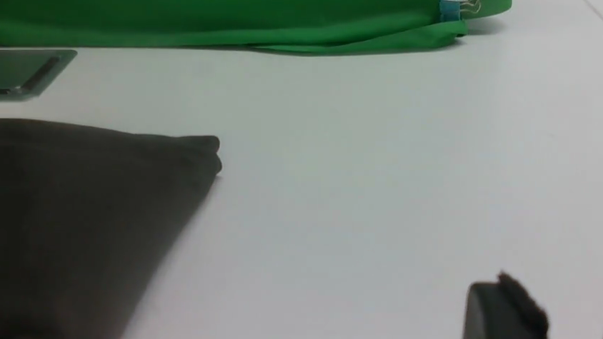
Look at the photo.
Distance of the surface at (230,199) from the lens in inches? Digits only. Answer: 16.3
I want to know how far the surface at (291,245) is from the camera. Use inches. Digits only. Answer: 14.7
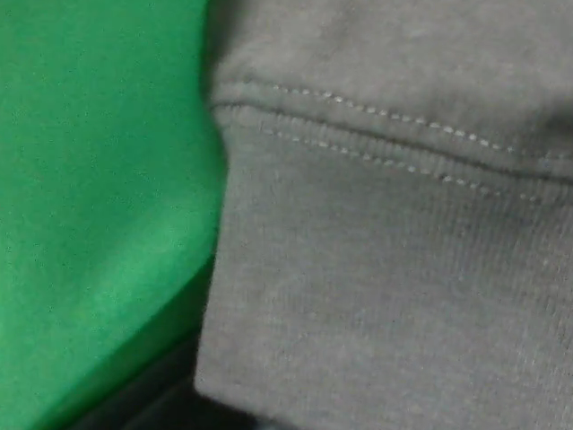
Distance of the surface at (201,391) from the lens in inches? Digits only. Answer: 5.7
I want to know how far the surface at (192,376) is from the camera. Use inches. Digits only. Answer: 6.0
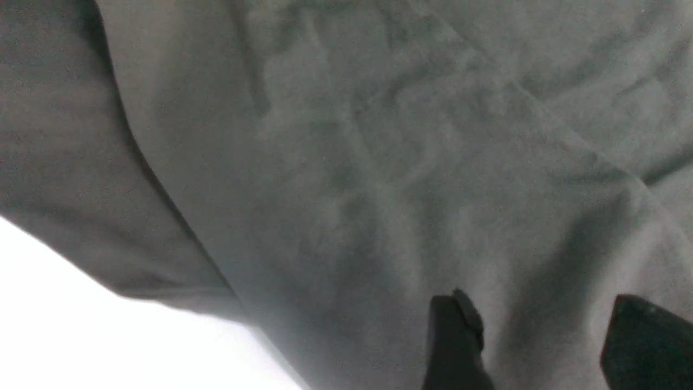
Distance of the surface at (383,193) from the lens in inches? Digits only. Answer: 8.9
I want to know how far the surface at (169,350) is from the camera. Use inches. Digits only. Answer: 8.3
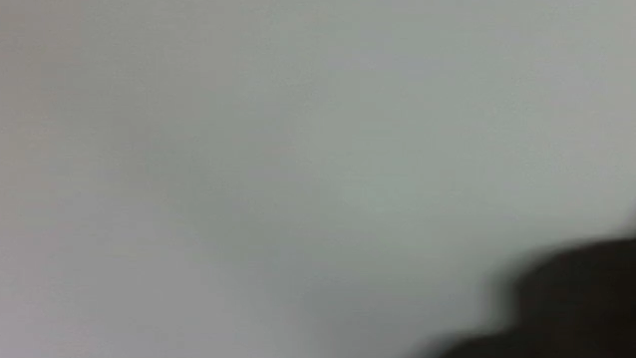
Distance of the surface at (144,200) from the lens in inches? Digits only. Answer: 20.1
I want to know how far the surface at (336,335) is from the camera. Use inches. Digits only. Answer: 15.7
